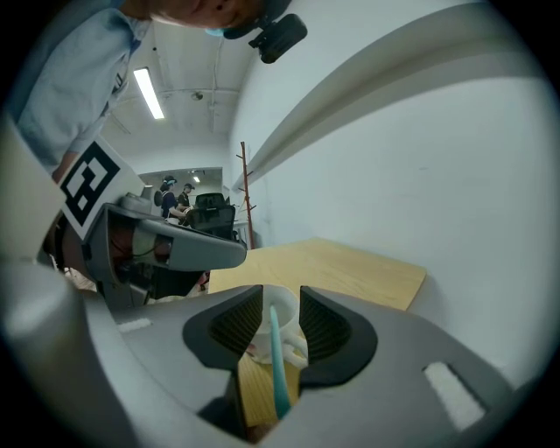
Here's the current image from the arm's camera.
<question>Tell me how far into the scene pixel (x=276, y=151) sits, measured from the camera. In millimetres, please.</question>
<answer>Close to 1125 millimeters.</answer>
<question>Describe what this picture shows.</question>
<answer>A wide-angle view from a gripper shows its dark ridged fingers around a white cup and a thin teal object, with a wooden table, a white wall and people in the background.</answer>
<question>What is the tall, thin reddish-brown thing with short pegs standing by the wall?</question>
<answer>It looks like a coat rack.</answer>
